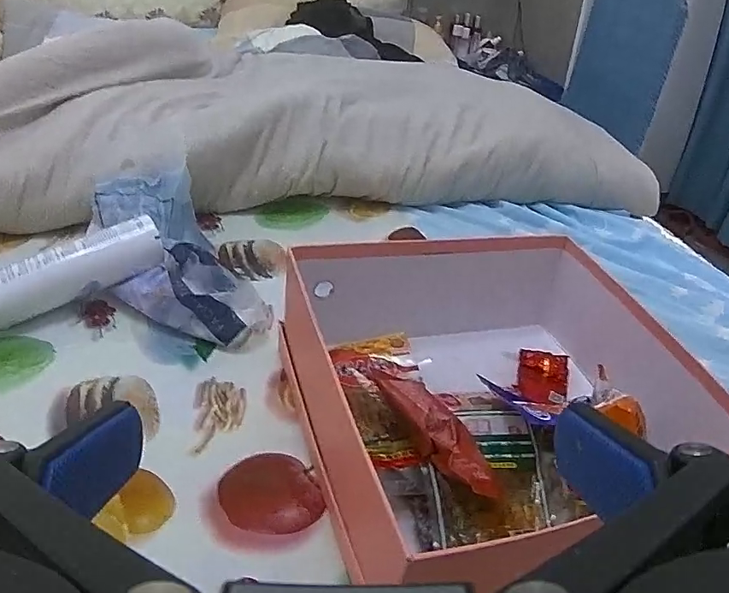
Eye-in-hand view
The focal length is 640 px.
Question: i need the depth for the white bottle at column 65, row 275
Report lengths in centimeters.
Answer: 59.8

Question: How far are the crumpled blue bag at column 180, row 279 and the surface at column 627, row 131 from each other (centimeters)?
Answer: 154.8

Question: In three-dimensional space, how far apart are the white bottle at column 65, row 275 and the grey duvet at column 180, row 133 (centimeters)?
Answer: 27.4

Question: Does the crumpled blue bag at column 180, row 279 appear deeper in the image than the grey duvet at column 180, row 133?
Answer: no

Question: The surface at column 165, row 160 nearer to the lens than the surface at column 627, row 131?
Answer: yes

